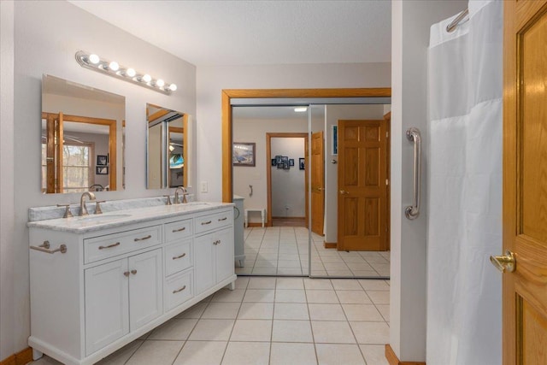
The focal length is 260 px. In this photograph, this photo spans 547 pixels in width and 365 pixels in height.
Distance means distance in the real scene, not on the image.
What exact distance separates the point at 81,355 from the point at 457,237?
1990mm

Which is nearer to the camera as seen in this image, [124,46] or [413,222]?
[413,222]

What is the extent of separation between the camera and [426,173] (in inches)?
56.2

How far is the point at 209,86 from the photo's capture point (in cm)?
293

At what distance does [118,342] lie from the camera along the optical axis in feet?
5.08

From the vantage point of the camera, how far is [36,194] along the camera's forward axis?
65.5 inches

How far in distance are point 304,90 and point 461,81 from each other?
1.82 meters

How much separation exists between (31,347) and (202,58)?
267 cm

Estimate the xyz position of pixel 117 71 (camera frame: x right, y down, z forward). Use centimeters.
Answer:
(-125, -89, 211)

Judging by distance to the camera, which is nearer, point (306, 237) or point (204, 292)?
point (204, 292)

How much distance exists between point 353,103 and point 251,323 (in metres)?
2.47

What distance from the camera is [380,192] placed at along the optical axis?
346 centimetres

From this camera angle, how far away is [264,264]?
3.30 m

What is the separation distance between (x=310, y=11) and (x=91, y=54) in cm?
164

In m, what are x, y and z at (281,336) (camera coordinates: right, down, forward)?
(0.06, 1.09, 1.87)

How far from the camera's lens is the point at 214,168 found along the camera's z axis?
9.62ft

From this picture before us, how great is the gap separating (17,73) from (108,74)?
1.93 ft

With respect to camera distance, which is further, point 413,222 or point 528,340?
point 413,222

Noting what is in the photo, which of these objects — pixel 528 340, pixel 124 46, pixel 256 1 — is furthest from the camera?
pixel 124 46

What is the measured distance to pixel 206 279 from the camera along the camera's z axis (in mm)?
2256

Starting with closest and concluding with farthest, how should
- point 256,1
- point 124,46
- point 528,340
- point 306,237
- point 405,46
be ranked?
point 528,340, point 405,46, point 256,1, point 124,46, point 306,237

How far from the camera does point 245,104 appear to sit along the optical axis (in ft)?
9.85

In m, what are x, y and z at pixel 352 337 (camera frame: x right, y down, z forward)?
(0.56, 1.09, 1.87)
